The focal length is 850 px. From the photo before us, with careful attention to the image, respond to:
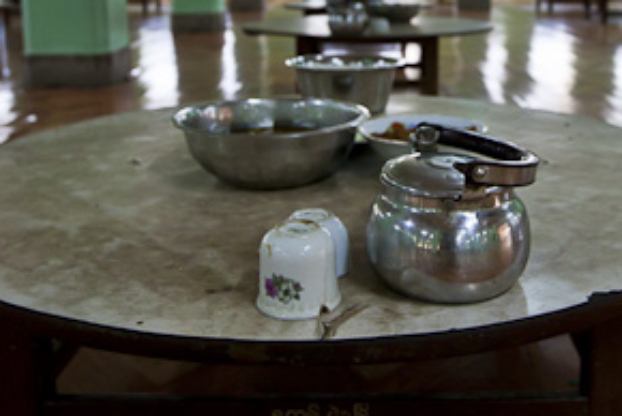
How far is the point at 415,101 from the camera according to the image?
1.98m

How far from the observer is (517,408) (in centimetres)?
117

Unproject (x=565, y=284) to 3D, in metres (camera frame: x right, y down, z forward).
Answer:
(0.29, 0.08, 0.98)

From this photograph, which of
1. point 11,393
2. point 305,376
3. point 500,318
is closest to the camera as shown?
point 500,318

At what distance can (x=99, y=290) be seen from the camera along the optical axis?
3.23ft

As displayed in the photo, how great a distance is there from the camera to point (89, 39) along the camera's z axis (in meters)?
5.00

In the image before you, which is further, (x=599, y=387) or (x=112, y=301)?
(x=599, y=387)

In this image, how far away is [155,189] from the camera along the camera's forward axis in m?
1.35

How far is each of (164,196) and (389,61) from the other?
756 millimetres

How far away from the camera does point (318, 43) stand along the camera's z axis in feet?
13.2

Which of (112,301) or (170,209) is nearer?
(112,301)

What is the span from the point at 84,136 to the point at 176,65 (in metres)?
4.31

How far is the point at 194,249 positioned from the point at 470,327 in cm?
38

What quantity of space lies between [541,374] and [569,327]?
0.68 meters

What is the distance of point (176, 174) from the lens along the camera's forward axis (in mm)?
1430

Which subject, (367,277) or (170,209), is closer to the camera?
(367,277)

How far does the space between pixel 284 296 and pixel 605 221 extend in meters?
0.52

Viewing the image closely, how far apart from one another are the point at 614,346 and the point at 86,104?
369cm

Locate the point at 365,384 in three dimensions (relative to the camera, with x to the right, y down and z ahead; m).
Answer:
(0.10, 0.31, 1.53)

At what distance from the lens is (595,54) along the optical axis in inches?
255

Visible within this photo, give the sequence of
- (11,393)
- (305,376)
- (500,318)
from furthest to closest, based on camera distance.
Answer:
(305,376), (11,393), (500,318)

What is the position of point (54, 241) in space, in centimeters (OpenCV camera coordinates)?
(-34, 4, 114)

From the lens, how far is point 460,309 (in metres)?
0.92
